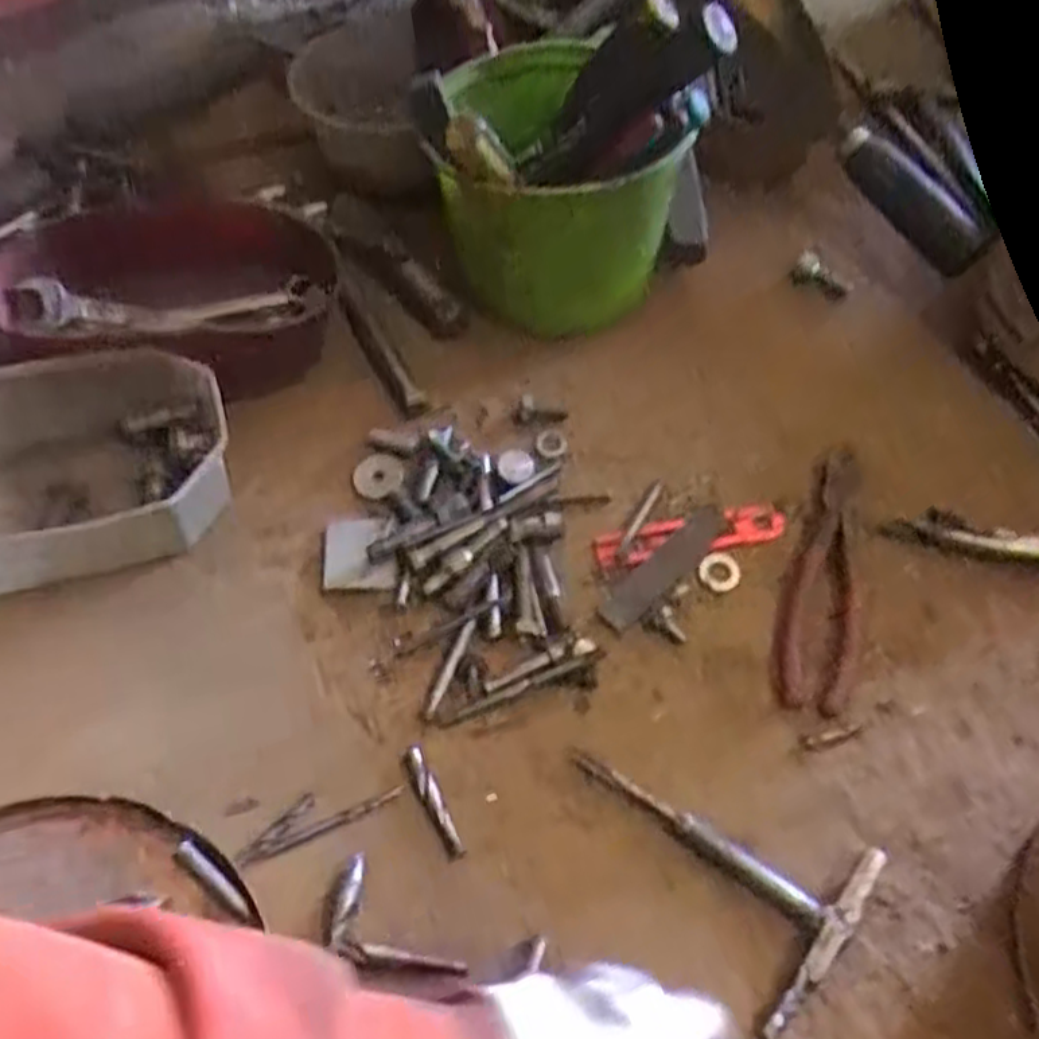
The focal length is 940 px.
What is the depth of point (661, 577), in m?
0.534
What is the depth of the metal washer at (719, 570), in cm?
54.1
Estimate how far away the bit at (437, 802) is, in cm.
47.2
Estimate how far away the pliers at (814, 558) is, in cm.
52.9
